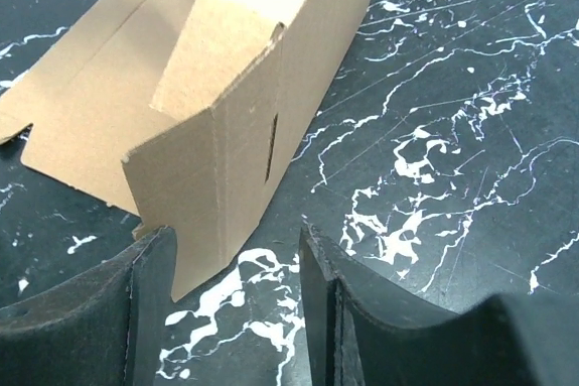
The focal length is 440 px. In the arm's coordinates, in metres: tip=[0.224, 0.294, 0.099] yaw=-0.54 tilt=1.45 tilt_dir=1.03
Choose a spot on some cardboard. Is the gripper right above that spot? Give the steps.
Cardboard: at (192, 135)
Spot straight below the gripper: (242, 310)
Error right in the picture ≈ -0.012 m
Error up in the picture ≈ 0.022 m
Picture right, in the arm's axes = (cos(yaw), sin(yaw)) = (cos(-0.54), sin(-0.54)) = (0.858, -0.514)
Picture up, in the arm's axes = (-sin(yaw), cos(yaw)) = (0.514, 0.858)
Move = error right × picture right + error up × picture up = -0.012 × (0.858, -0.514) + 0.022 × (0.514, 0.858) = (0.001, 0.025) m
Target = tip + move = (0.224, 0.294) + (0.001, 0.025) = (0.225, 0.319) m
Distance to move = √(0.001² + 0.025²) = 0.025 m
Lined up (within 0.02 m)? 0.025 ≥ 0.02, so no
